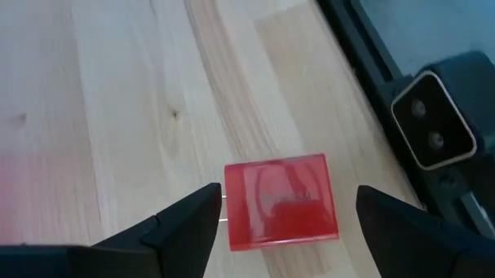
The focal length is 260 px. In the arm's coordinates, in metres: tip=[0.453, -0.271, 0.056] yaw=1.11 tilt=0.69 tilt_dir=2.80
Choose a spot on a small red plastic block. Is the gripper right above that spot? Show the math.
Small red plastic block: pixel (280, 200)
Going straight down, the gripper lands at: (288, 204)
Error right in the image ≈ -0.004 m
Error up in the image ≈ 0.002 m
Image right, in the arm's axes = (cos(yaw), sin(yaw)) = (cos(1.11), sin(1.11)) = (0.445, 0.896)
Image up, in the arm's axes = (-sin(yaw), cos(yaw)) = (-0.896, 0.445)
Move = error right × image right + error up × image up = -0.004 × (0.445, 0.896) + 0.002 × (-0.896, 0.445) = (-0.004, -0.003) m
Target = tip + move = (0.453, -0.271) + (-0.004, -0.003) = (0.449, -0.274) m
Distance to move = √((-0.004)² + (-0.003)²) = 0.005 m
Lined up (within 0.02 m)? 0.005 < 0.02, so yes
